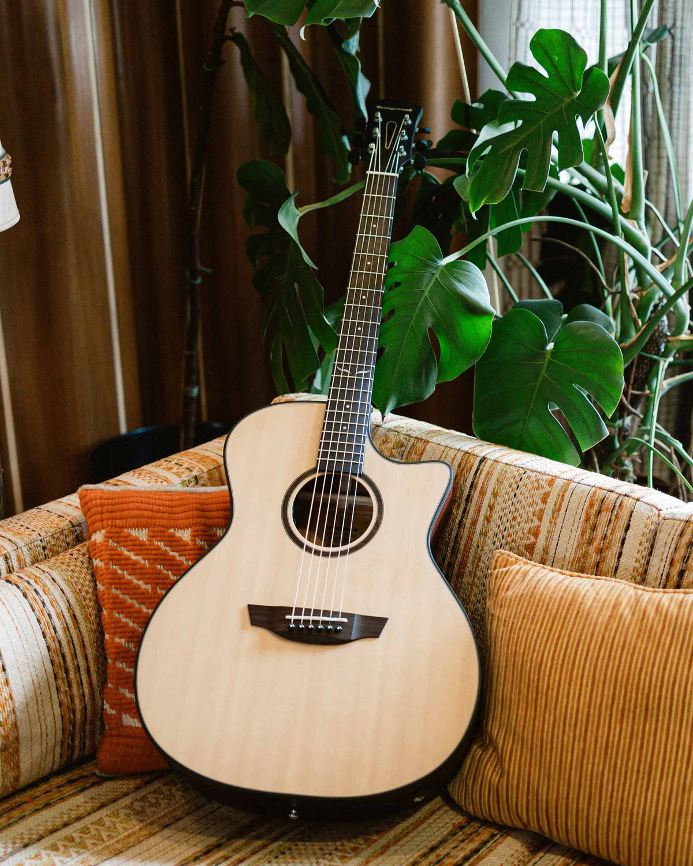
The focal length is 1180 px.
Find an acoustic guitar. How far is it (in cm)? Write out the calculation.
Pixel: (322, 590)
Edge pixels: (291, 814), (390, 102)
Size in the image = √((390 − 291)² + (814 − 102)²) = 719 px
True size ≈ 91.6 cm
Depth = focal length × true size ÷ size in the image = 1180 × 91.6 ÷ 719 = 150.3 cm
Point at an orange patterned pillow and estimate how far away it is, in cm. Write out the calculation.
Pixel: (137, 586)
Edge pixels: (111, 773), (157, 488)
Size in the image = √((157 − 111)² + (773 − 488)²) = 289 px
True size ≈ 39.3 cm
Depth = focal length × true size ÷ size in the image = 1180 × 39.3 ÷ 289 = 160.5 cm
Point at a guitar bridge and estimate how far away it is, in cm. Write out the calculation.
Pixel: (315, 623)
Edge pixels: (251, 618), (381, 630)
Size in the image = √((381 − 251)² + (630 − 618)²) = 131 px
True size ≈ 16.5 cm
Depth = focal length × true size ÷ size in the image = 1180 × 16.5 ÷ 131 = 148.6 cm
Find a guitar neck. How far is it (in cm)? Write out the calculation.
Pixel: (360, 332)
Edge pixels: (339, 469), (383, 173)
Size in the image = √((383 − 339)² + (469 − 173)²) = 299 px
True size ≈ 42.7 cm
Depth = focal length × true size ÷ size in the image = 1180 × 42.7 ÷ 299 = 168.5 cm
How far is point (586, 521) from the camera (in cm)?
153.8
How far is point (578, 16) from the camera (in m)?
2.168
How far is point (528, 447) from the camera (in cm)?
171.0
